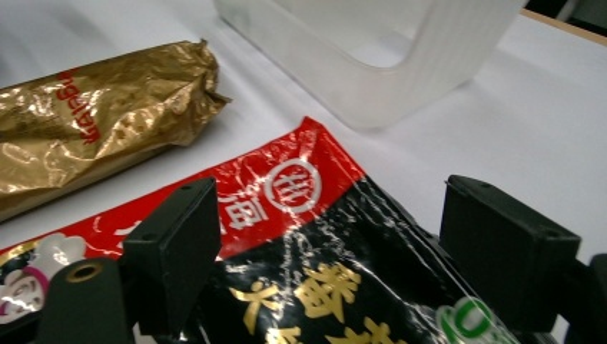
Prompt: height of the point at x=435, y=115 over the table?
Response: approximately 0.0cm

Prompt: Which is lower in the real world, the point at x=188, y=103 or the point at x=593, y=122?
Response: the point at x=593, y=122

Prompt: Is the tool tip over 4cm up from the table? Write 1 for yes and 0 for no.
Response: 1

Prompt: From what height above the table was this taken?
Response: approximately 14.4cm

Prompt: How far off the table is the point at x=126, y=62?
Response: approximately 3.4cm

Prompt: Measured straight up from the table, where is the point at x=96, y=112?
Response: approximately 2.9cm

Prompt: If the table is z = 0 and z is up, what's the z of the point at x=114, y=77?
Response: approximately 3.4cm

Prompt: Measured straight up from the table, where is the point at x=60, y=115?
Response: approximately 2.7cm

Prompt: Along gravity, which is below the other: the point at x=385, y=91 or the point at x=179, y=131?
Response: the point at x=179, y=131

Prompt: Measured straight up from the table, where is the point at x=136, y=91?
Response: approximately 3.2cm

